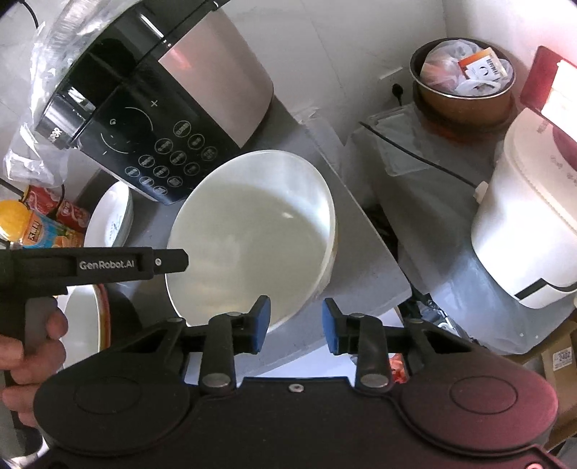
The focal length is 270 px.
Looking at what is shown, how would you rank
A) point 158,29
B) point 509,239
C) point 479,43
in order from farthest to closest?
point 479,43
point 509,239
point 158,29

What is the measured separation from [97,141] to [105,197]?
12.90 inches

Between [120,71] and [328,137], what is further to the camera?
[328,137]

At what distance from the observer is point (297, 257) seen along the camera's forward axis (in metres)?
0.251

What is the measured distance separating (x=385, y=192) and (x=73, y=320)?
63.5 centimetres

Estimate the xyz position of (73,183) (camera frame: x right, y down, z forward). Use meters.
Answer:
(-0.558, -0.137, 0.489)

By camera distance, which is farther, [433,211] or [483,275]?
[433,211]

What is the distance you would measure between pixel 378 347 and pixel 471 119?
1.769 feet

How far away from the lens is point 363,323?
8.8 centimetres

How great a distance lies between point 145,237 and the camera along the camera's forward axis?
1.262 feet

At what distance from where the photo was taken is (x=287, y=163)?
0.701 ft

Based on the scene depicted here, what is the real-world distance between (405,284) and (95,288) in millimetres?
332

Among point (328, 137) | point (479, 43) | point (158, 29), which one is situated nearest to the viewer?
point (158, 29)

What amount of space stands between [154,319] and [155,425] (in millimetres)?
330

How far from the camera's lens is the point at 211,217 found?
0.823 ft

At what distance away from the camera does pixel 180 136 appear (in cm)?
24.2

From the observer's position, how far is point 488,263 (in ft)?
1.205

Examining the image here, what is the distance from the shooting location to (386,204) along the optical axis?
0.557 m

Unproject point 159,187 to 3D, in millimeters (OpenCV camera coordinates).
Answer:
(-163, -61, 289)

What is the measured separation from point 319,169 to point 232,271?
144 millimetres

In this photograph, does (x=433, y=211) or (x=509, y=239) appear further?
(x=433, y=211)

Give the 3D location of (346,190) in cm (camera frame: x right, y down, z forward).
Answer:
(5.2, -4.9, 26.7)

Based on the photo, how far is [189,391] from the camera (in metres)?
0.050
